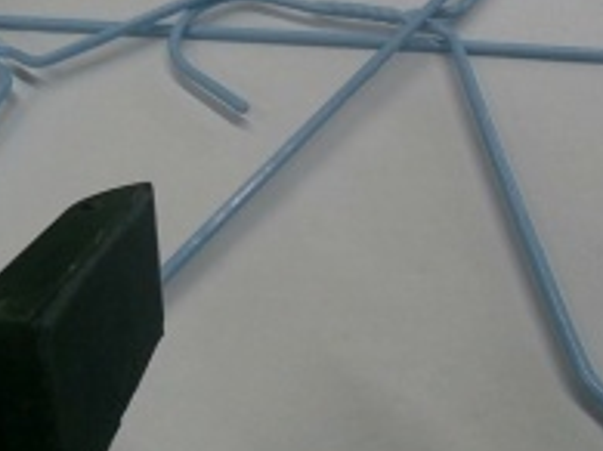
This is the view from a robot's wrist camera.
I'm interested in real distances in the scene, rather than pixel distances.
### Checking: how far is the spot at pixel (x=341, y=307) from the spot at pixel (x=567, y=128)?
9.4 cm

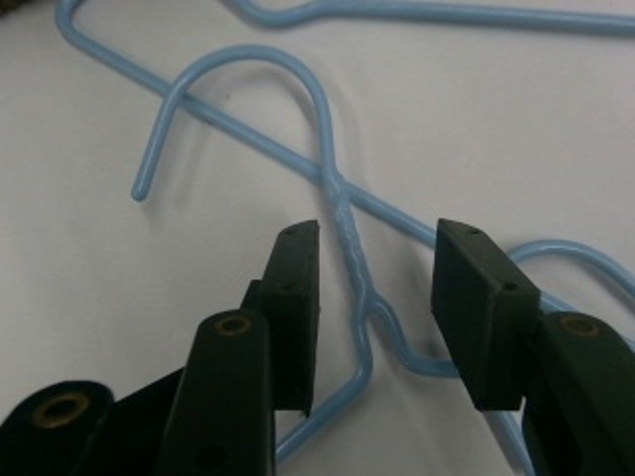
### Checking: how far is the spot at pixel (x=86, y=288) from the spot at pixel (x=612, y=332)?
13.1 cm

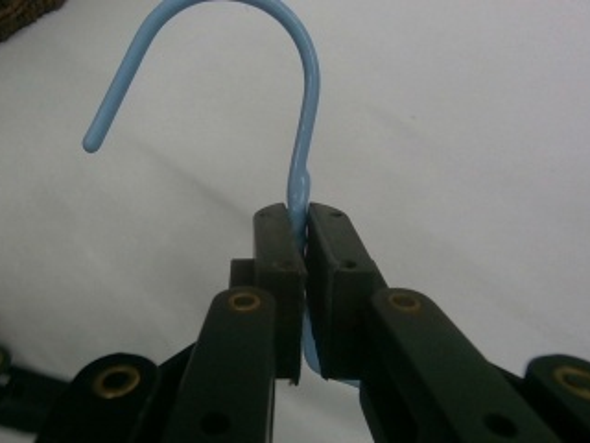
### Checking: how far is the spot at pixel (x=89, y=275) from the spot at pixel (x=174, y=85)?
10.3 cm

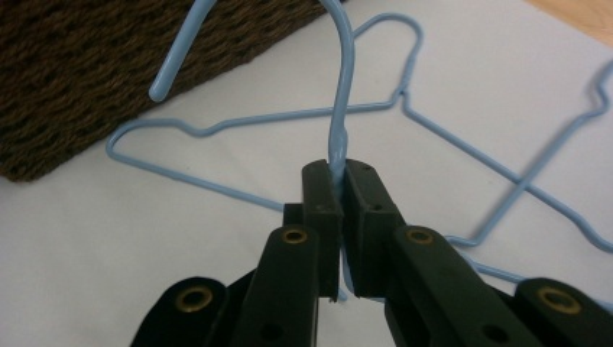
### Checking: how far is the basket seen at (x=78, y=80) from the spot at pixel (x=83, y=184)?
7.3 cm

